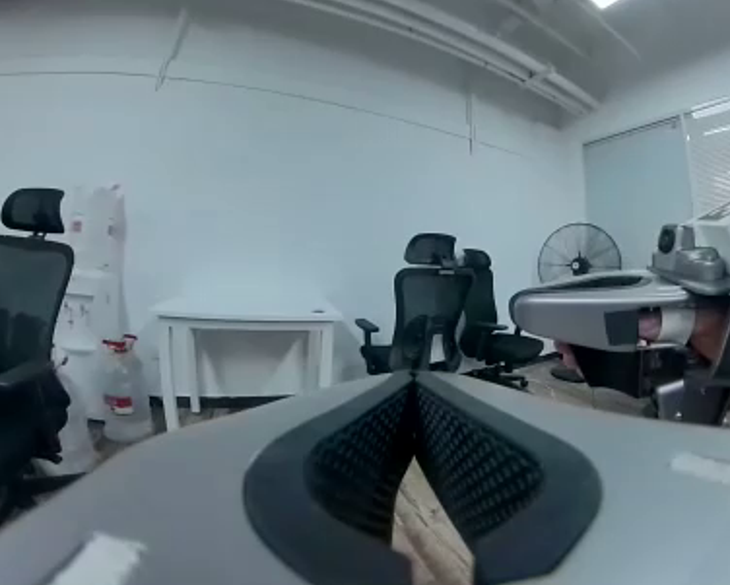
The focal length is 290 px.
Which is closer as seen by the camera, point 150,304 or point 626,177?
point 150,304

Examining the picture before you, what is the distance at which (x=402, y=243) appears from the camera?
2041 mm

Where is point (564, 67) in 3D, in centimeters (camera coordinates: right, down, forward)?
(207.1, -232.2, 208.9)

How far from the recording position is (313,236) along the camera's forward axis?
6.061 feet

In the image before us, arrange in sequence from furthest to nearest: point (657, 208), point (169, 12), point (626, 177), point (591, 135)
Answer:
1. point (591, 135)
2. point (626, 177)
3. point (657, 208)
4. point (169, 12)

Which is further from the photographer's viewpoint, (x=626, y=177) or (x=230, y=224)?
(x=626, y=177)

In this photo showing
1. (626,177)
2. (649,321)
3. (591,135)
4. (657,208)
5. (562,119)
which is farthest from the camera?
(562,119)

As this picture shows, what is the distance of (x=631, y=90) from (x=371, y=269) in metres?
2.859

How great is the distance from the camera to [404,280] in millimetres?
1424

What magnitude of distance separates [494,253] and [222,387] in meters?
2.237

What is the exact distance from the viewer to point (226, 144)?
63.11 inches

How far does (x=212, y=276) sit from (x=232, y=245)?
217 millimetres

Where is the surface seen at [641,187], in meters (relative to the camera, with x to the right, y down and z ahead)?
(2.336, -0.800, 1.743)

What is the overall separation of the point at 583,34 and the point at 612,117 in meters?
0.985

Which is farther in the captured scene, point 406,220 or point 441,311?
point 406,220

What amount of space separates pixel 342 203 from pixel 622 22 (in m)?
3.221

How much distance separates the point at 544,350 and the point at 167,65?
3899 mm

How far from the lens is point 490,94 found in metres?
2.153

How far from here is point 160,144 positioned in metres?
1.479

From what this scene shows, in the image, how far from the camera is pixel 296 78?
165.7cm

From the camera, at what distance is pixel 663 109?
1391 mm

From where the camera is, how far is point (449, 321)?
161.7cm

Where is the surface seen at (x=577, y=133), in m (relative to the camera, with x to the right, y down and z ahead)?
(2.169, -1.575, 2.249)
